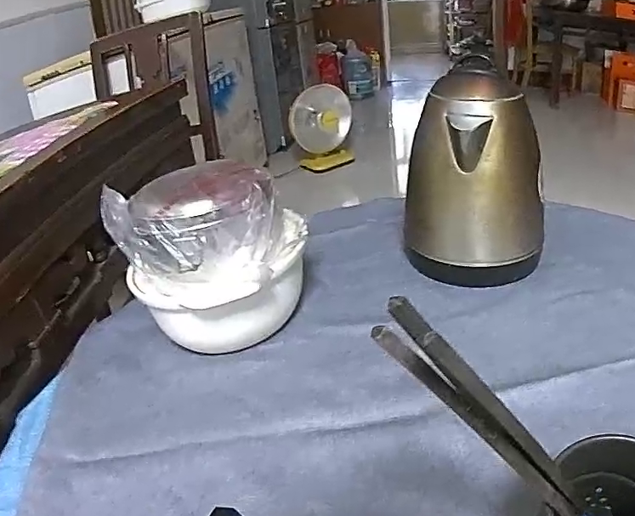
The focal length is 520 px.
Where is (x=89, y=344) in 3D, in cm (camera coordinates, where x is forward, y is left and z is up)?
(53.7, 25.6, -8.3)

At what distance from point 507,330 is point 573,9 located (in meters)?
3.86

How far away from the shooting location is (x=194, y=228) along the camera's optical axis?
423 millimetres

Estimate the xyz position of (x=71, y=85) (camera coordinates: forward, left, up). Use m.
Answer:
(1.527, 0.814, 0.602)

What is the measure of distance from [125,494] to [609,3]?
13.552ft

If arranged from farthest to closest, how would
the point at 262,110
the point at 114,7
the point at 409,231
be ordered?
1. the point at 262,110
2. the point at 114,7
3. the point at 409,231

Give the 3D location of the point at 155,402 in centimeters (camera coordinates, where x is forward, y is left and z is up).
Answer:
(44.5, 15.0, -12.3)

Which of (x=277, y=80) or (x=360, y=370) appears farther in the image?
(x=277, y=80)

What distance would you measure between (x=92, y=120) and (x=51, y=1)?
5.485 ft

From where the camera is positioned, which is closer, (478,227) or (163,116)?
(478,227)

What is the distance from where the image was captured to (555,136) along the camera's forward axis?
2810 millimetres

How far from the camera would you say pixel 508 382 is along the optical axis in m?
0.40

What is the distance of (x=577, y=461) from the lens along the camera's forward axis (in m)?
0.22

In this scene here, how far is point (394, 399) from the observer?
40.1cm

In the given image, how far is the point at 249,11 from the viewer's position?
2.55 meters

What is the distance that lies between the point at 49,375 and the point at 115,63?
125.0cm

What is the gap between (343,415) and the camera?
0.40 m

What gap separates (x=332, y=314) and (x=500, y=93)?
0.27m

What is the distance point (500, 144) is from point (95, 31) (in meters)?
2.32

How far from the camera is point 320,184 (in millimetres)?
2425

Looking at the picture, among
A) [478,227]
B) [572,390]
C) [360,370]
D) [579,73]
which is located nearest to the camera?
[572,390]

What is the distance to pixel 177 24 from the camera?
4.689 feet

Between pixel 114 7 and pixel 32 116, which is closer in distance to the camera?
pixel 32 116
